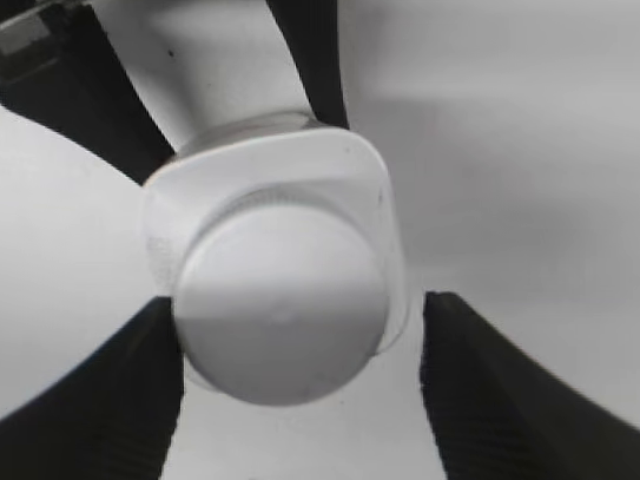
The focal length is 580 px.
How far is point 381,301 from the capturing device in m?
0.100

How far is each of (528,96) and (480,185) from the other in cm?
3.7

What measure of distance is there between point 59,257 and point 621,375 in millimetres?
227

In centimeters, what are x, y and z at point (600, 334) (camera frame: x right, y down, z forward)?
(11.2, 3.7, 23.5)

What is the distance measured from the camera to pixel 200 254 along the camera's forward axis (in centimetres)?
9.7

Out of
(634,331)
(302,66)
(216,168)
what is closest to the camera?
(216,168)

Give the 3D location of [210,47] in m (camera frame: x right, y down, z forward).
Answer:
(-0.039, -0.069, 0.205)

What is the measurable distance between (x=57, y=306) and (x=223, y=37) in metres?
0.121

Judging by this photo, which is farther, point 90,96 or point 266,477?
point 266,477

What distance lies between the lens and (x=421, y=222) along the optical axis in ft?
0.731

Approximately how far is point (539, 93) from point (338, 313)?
0.153 metres

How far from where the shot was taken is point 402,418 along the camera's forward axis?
0.241 metres

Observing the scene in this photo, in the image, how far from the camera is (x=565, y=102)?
21.5 centimetres

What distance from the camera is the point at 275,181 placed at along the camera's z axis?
120 mm

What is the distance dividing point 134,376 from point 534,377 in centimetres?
6.1

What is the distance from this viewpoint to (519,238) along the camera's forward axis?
226 mm

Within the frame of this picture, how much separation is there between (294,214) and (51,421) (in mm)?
46

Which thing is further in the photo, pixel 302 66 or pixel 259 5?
pixel 259 5

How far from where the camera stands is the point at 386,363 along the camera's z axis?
235 mm

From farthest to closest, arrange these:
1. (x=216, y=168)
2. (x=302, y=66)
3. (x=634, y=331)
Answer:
(x=634, y=331) → (x=302, y=66) → (x=216, y=168)

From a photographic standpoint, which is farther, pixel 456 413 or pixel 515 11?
pixel 515 11

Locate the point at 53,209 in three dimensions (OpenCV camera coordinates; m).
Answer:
(-0.100, -0.012, 0.217)

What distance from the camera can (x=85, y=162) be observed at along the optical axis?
21.3 cm
